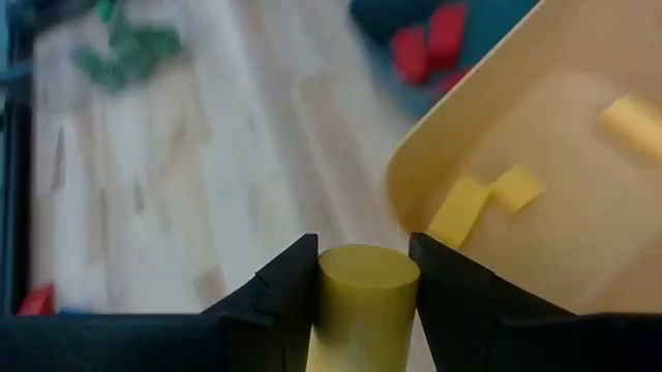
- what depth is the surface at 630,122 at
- 0.297 m.
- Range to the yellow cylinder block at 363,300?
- 0.079 m.
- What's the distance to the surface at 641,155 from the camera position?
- 0.290 m.
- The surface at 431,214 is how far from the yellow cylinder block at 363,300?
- 0.244 m.
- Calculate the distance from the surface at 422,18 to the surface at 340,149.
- 0.167 m.
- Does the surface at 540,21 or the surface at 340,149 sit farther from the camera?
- The surface at 340,149.
